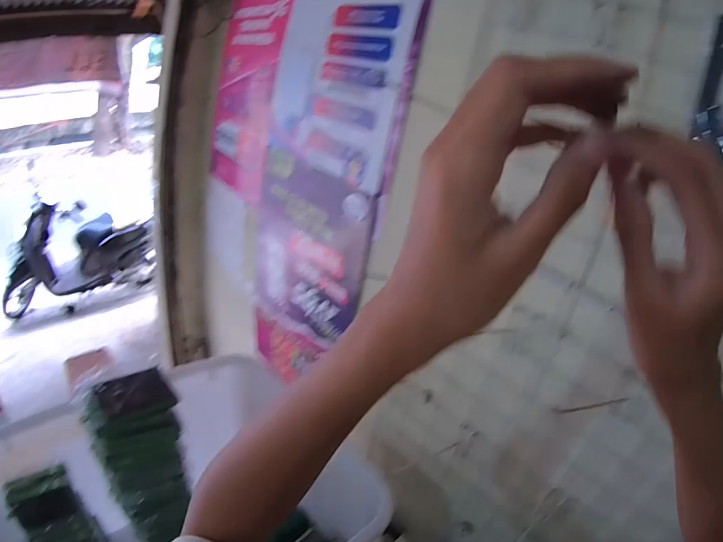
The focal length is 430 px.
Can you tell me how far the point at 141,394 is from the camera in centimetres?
68.5

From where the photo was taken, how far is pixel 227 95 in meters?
1.144

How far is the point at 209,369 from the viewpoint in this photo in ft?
2.880

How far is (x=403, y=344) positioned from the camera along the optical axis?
0.178m

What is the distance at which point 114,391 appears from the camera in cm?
67.4

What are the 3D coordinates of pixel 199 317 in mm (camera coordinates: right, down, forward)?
(-630, 172, 1581)

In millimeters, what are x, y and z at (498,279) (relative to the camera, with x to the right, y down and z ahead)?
(49, 3, 149)

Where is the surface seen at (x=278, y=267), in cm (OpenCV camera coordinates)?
(-20.3, -0.8, 104.1)

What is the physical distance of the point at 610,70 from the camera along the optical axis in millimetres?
115

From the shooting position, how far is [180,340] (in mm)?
1602

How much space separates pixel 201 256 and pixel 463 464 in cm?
112.4

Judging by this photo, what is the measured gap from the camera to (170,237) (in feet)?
4.633

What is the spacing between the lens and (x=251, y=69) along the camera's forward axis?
1.016 meters
